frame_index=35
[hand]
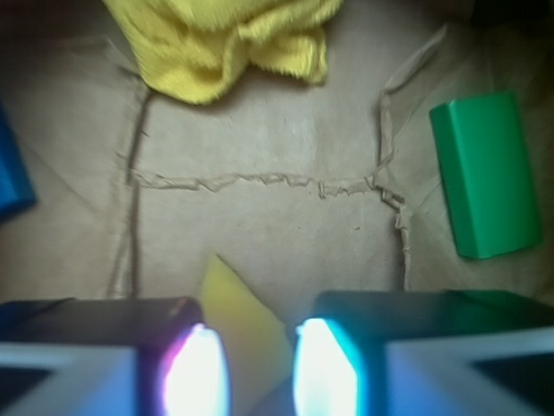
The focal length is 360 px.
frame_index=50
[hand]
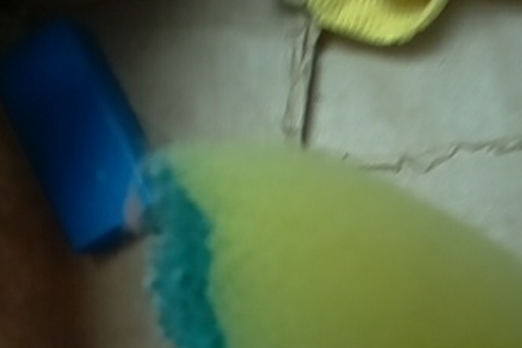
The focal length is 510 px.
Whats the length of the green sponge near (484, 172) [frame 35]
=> It measures roughly 6.2 cm.
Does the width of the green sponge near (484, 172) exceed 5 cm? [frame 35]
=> no
